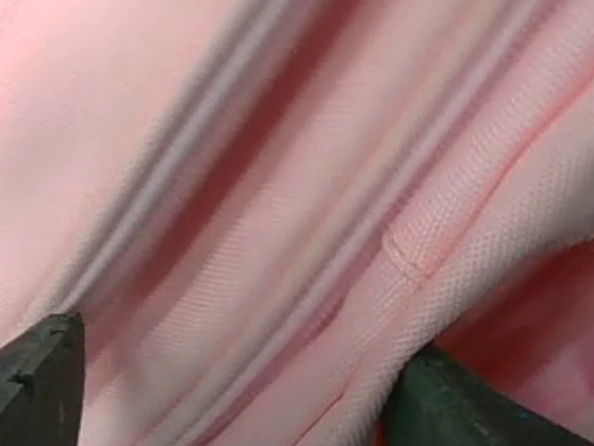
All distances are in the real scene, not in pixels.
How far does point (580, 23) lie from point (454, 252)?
0.035 m

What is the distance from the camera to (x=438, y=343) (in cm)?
14.1

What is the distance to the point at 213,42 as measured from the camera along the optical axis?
12.5 centimetres

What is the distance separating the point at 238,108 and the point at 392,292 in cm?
3.5

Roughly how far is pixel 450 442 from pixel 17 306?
0.256ft

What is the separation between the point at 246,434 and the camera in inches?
5.48

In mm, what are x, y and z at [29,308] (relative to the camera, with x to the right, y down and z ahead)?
(-44, 14, 144)

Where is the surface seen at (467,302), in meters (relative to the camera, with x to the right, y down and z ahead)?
(0.024, 0.011, 0.129)

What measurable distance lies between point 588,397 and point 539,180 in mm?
43

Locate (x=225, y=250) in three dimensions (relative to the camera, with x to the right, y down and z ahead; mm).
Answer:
(-11, 4, 135)

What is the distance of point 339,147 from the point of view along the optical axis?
5.06 inches

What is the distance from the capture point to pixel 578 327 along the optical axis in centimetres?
14.8

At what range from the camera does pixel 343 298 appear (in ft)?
0.443

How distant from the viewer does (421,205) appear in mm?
129

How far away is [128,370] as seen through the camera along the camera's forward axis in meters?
0.143

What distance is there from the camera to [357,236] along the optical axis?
0.131 m

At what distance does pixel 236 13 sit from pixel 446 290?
49 mm
